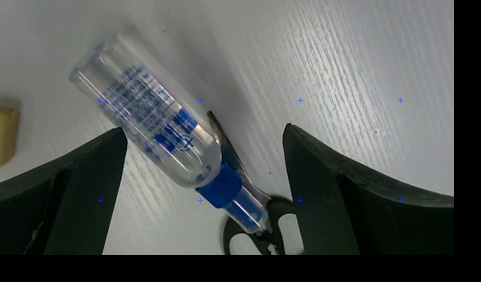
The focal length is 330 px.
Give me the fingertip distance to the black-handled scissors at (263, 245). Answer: 10.1 centimeters
